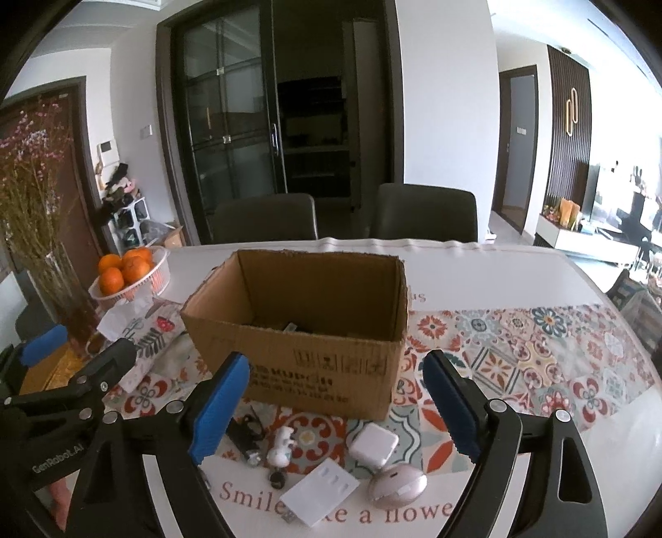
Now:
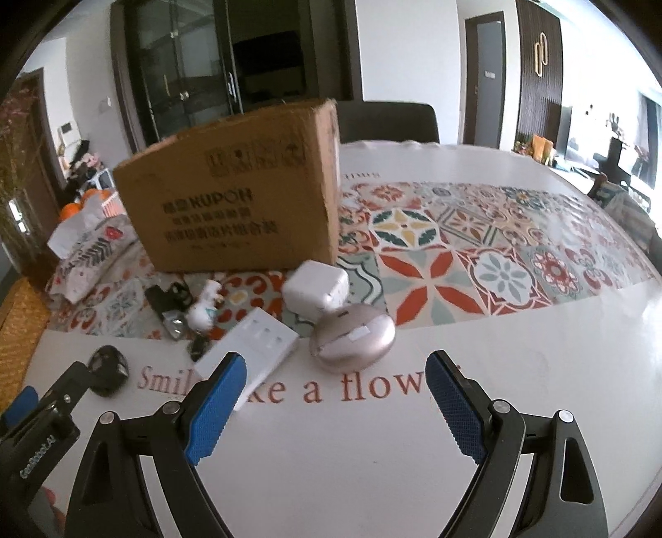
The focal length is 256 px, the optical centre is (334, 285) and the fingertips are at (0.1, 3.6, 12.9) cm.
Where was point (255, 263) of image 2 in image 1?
[320, 409]
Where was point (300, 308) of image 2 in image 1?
[360, 460]
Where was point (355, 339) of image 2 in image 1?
[401, 494]
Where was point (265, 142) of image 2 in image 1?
[353, 359]
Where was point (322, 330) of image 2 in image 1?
[377, 483]
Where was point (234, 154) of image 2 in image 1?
[323, 358]
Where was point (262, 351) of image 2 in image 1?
[334, 494]
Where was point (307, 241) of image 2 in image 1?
[370, 409]
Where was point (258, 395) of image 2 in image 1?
[328, 517]
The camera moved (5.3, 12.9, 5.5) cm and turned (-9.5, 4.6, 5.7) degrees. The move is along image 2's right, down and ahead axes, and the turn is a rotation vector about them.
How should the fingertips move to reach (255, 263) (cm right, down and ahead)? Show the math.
Match in image 1: (320, 409)
Lens distortion: too large to triangulate
Estimated depth ≈ 24.9 cm
Right of the camera ≈ -8.1 cm
Down from the camera ≈ -2.2 cm
Offset = (right, down, depth) − fingertips = (-8.1, -2.2, 24.9) − (0.1, 3.6, 12.9) = (-8.2, -5.8, 12.0) cm
Would the fingertips close on that exact spot? no
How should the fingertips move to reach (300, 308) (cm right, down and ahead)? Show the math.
Match in image 1: (360, 460)
Lens distortion: too large to triangulate
Estimated depth ≈ 20.4 cm
Right of the camera = (x − centre x) × depth ÷ focal length = (300 − 334) × 20.4 ÷ 256 = -2.7 cm
Down from the camera = (y − centre y) × depth ÷ focal length = (308 − 285) × 20.4 ÷ 256 = 1.8 cm
Offset = (right, down, depth) − fingertips = (-2.7, 1.8, 20.4) − (0.1, 3.6, 12.9) = (-2.8, -1.8, 7.5) cm
Would the fingertips close on that exact spot? no
